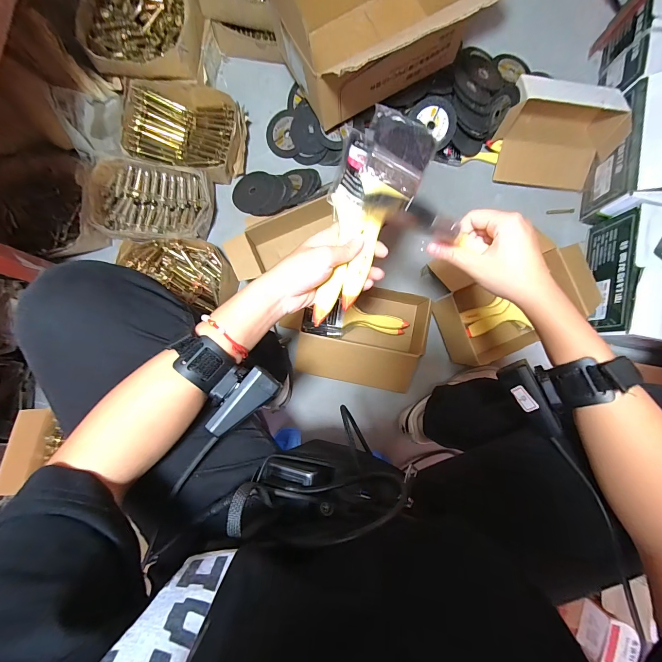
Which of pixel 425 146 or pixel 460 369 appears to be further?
pixel 460 369

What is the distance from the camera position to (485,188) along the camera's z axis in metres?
0.69

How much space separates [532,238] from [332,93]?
457 mm

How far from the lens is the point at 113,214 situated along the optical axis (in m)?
0.62

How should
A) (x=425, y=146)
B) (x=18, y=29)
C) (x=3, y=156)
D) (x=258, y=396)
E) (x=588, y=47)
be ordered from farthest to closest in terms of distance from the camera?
(x=588, y=47) → (x=3, y=156) → (x=18, y=29) → (x=425, y=146) → (x=258, y=396)

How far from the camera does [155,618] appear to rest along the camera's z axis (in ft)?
0.44

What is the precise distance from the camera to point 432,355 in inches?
25.42

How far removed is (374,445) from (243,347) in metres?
0.46

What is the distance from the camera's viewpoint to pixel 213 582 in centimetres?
15.5

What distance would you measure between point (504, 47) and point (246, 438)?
0.98 m

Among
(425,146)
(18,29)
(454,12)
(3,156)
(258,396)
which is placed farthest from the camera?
(3,156)

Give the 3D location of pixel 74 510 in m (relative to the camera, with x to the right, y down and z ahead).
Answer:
(-0.153, 0.107, 0.183)

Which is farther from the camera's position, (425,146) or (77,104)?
(77,104)

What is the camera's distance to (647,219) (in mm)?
558

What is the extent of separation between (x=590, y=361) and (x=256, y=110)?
761 mm

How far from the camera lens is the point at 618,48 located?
644mm

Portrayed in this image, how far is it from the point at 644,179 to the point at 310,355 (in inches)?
26.84

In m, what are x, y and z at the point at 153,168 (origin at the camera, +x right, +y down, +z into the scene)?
(-0.356, -0.326, 0.615)

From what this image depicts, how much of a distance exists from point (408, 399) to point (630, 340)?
43.8 centimetres

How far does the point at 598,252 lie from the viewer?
0.64 meters

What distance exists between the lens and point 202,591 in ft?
0.49

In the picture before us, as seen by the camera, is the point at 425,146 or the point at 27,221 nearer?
the point at 425,146

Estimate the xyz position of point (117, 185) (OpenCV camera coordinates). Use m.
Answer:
(-0.432, -0.295, 0.622)
